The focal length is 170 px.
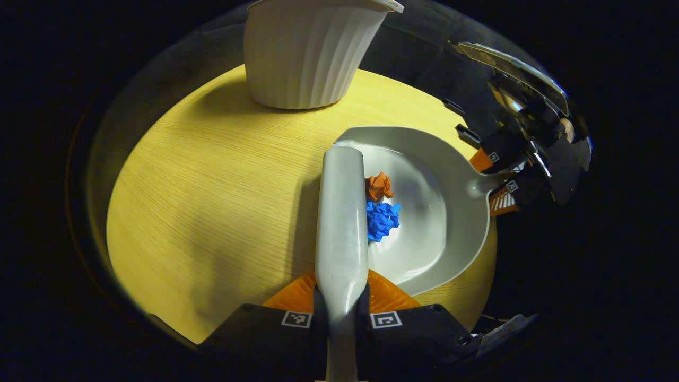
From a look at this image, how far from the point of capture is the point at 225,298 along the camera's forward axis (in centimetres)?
11.3

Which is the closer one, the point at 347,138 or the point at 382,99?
the point at 347,138

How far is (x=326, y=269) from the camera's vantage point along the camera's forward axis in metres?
0.100

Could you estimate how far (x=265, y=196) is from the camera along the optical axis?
0.168 meters

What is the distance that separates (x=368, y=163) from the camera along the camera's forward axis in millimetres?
192

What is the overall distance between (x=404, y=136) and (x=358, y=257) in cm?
16.6

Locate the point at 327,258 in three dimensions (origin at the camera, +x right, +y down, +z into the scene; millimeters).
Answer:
(-8, 48, 104)

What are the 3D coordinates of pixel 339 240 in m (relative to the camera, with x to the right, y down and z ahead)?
(0.001, 0.035, 0.111)

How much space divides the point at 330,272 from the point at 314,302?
0.99 inches

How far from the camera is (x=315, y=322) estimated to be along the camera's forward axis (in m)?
0.063

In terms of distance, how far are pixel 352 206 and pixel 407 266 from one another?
10.2cm

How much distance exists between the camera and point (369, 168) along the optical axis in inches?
7.50

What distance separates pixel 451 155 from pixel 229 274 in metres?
0.296

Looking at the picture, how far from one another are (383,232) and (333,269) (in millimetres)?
66

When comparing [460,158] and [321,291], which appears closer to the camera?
[321,291]

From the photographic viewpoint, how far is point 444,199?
190 mm

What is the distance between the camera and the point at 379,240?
0.483ft

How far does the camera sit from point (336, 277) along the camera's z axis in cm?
9.7

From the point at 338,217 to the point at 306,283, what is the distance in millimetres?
62

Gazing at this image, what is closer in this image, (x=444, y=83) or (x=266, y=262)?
(x=266, y=262)

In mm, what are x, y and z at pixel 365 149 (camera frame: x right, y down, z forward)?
(32, -60, 194)

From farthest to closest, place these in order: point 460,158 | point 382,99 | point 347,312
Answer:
point 382,99
point 460,158
point 347,312

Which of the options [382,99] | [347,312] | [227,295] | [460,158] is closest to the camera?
[347,312]
